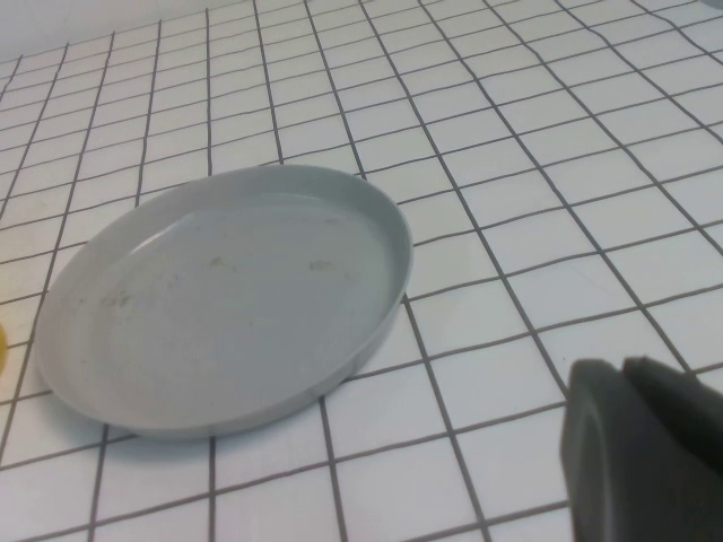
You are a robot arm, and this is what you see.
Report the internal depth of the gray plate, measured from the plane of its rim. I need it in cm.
1.5

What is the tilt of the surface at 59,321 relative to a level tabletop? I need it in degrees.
51

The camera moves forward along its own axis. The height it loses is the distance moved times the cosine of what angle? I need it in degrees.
50

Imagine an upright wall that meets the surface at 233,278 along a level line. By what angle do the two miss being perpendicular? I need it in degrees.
1

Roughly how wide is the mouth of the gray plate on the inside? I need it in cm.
18.1

